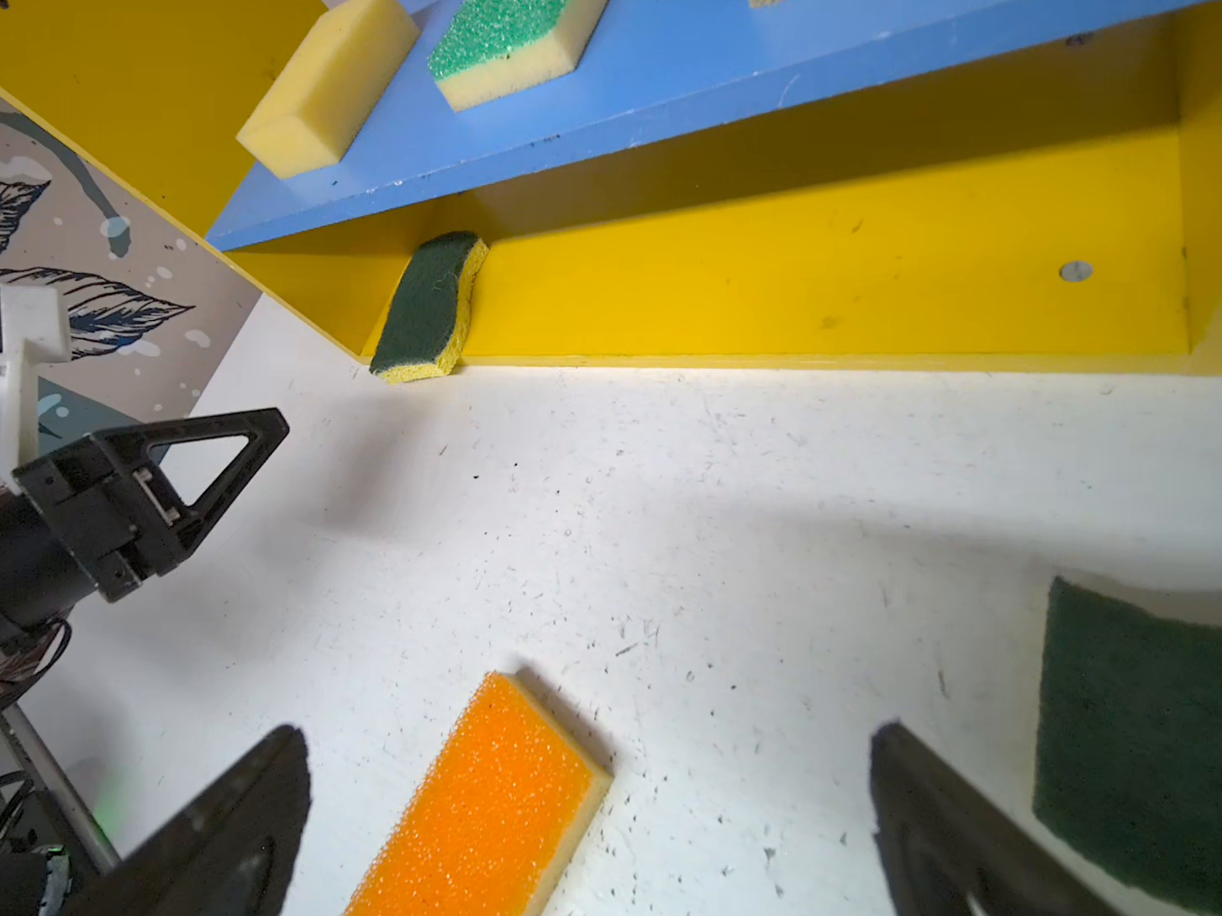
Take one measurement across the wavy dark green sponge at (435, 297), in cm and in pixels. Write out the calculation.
True span ≈ 11.3 cm
Edge pixels: (408, 380), (457, 232)
Span in pixels = √((457 − 408)² + (380 − 232)²) = 156 px
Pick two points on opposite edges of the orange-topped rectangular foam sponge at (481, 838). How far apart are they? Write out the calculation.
True span ≈ 7.0 cm
Edge pixels: (414, 798), (555, 883)
Span in pixels = √((555 − 414)² + (883 − 798)²) = 165 px
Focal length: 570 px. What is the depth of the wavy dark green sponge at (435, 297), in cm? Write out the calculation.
Depth = focal length × true span ÷ span in pixels = 570 × 11.3 ÷ 156 = 41.3 cm
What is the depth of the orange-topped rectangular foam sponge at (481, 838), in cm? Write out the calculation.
Depth = focal length × true span ÷ span in pixels = 570 × 7.0 ÷ 165 = 24.2 cm
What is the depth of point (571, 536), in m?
0.296
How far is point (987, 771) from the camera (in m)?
0.177
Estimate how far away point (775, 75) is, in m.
0.154
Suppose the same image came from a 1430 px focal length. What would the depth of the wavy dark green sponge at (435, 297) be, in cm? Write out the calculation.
Depth = focal length × true span ÷ span in pixels = 1430 × 11.3 ÷ 156 = 103.6 cm
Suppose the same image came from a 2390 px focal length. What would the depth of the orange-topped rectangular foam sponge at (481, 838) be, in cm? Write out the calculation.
Depth = focal length × true span ÷ span in pixels = 2390 × 7.0 ÷ 165 = 101.4 cm
